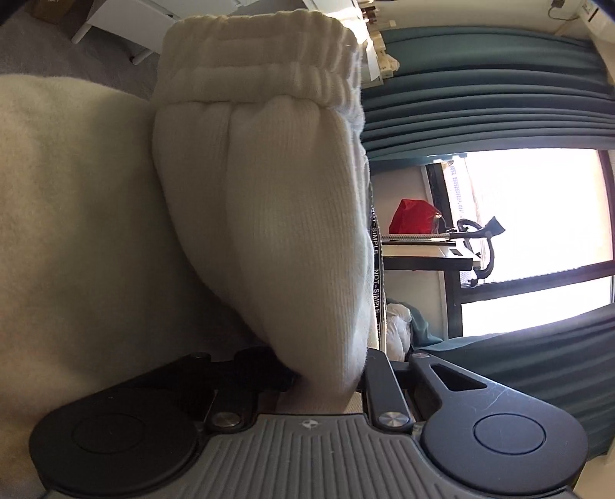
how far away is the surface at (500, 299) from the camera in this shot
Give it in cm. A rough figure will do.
approx. 146 cm
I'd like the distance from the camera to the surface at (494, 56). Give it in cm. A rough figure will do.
approx. 103 cm
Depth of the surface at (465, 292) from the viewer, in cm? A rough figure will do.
approx. 152 cm
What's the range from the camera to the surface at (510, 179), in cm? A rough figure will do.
approx. 133 cm
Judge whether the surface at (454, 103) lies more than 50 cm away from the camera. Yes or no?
yes
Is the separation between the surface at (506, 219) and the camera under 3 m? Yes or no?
yes
